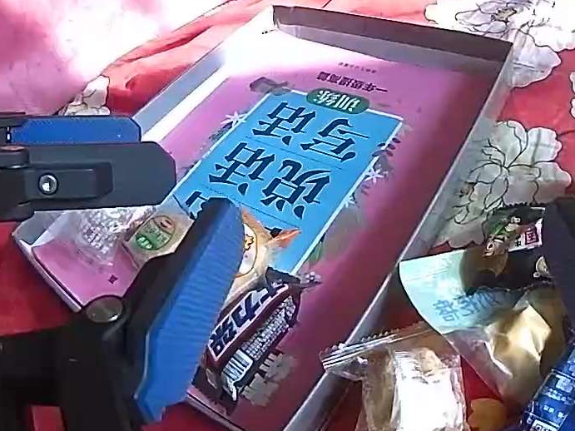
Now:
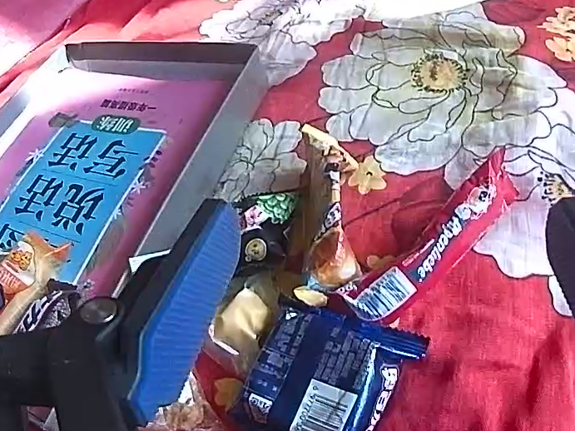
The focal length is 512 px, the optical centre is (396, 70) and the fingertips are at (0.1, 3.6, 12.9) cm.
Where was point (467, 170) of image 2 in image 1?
out of view
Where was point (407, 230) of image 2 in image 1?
out of view
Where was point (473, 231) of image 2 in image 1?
out of view
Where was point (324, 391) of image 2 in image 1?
out of view
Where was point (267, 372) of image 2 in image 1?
[555, 397]
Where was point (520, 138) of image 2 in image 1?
out of view
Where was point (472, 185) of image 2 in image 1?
out of view
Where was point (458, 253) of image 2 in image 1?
out of view
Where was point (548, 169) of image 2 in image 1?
out of view
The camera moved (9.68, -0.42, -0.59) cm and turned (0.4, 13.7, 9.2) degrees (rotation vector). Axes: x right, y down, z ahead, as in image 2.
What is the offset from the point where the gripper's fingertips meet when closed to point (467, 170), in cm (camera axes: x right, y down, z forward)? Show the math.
In image 1: out of view, so can't triangulate
Depth ≈ 27.6 cm
Right of the camera = (x - centre x) * depth / focal length = (467 - 396) * 27.6 / 512 = 3.8 cm
Down from the camera = (y - centre y) * depth / focal length = (170 - 70) * 27.6 / 512 = 5.4 cm
From the fingertips = (right, down, depth) - fingertips = (3.8, 5.4, 27.6) - (0.1, 3.6, 12.9) = (3.7, 1.8, 14.7) cm
Between the fingers? no
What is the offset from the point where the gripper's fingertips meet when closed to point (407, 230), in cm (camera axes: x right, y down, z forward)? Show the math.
In image 1: out of view, so can't triangulate
Depth ≈ 25.2 cm
Right of the camera ≈ 0.6 cm
Down from the camera ≈ 8.2 cm
From the fingertips = (right, down, depth) - fingertips = (0.6, 8.2, 25.2) - (0.1, 3.6, 12.9) = (0.5, 4.6, 12.3) cm
Between the fingers? no
